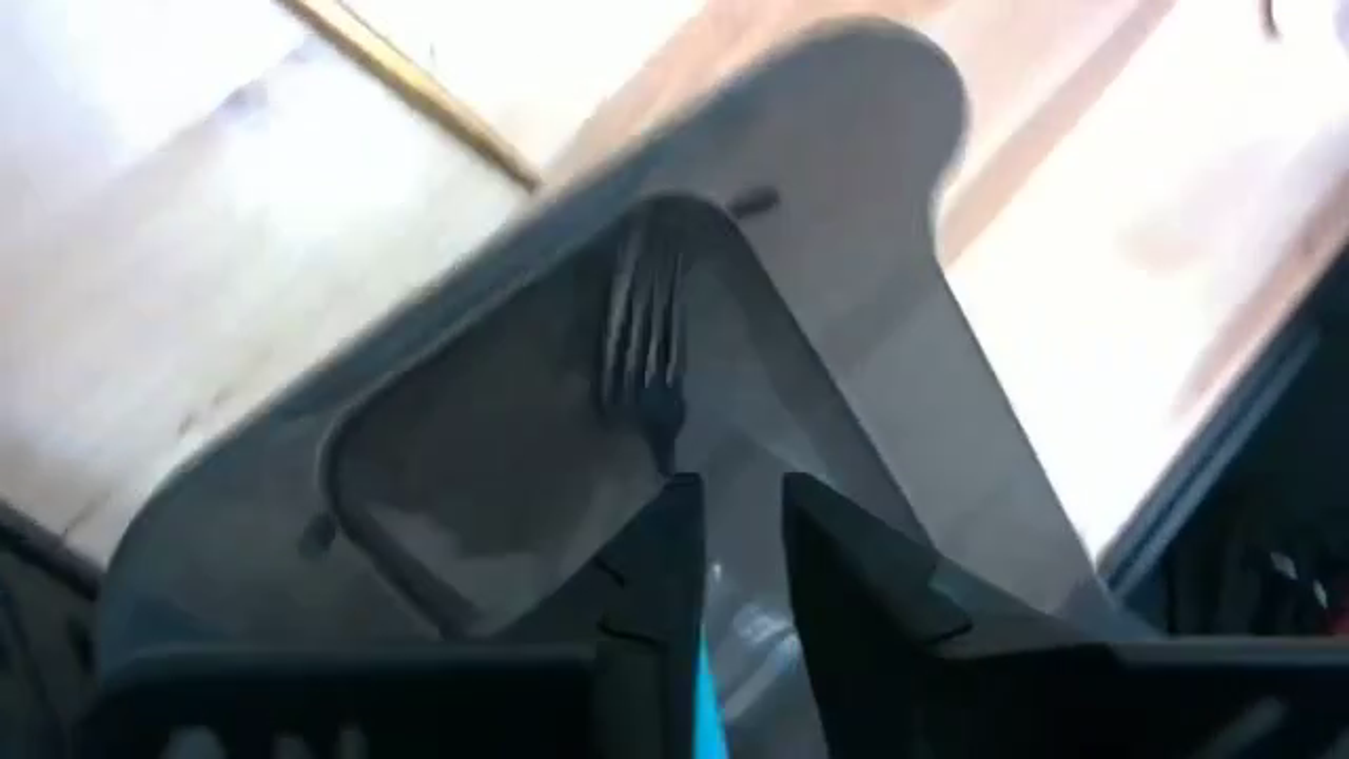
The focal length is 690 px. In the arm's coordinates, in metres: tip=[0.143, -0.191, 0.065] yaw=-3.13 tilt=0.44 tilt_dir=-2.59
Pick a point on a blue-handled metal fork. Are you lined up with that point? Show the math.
Blue-handled metal fork: at (648, 346)
Spot straight below the gripper: (615, 427)
Offset right in the image ≈ 0.009 m
Offset up in the image ≈ 0.021 m
Image right, in the arm's axes = (cos(yaw), sin(yaw)) = (cos(-3.13), sin(-3.13)) = (-1.000, -0.012)
Image up, in the arm's axes = (-sin(yaw), cos(yaw)) = (0.012, -1.000)
Move = offset right × image right + offset up × image up = 0.009 × (-1.000, -0.012) + 0.021 × (0.012, -1.000) = (-0.009, -0.021) m
Target = tip + move = (0.143, -0.191) + (-0.009, -0.021) = (0.134, -0.212) m
Distance to move = √((-0.009)² + (-0.021)²) = 0.023 m
Lined up (within 0.02 m)? 0.023 ≥ 0.02, so no
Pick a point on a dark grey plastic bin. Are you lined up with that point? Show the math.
Dark grey plastic bin: at (846, 251)
Spot straight below the gripper: (615, 427)
Offset right in the image ≈ 0.070 m
Offset up in the image ≈ 0.046 m
Image right, in the arm's axes = (cos(yaw), sin(yaw)) = (cos(-3.13), sin(-3.13)) = (-1.000, -0.012)
Image up, in the arm's axes = (-sin(yaw), cos(yaw)) = (0.012, -1.000)
Move = offset right × image right + offset up × image up = 0.070 × (-1.000, -0.012) + 0.046 × (0.012, -1.000) = (-0.069, -0.047) m
Target = tip + move = (0.143, -0.191) + (-0.069, -0.047) = (0.074, -0.238) m
Distance to move = √((-0.069)² + (-0.047)²) = 0.083 m
Lined up (within 0.02 m)? 0.083 ≥ 0.02, so no
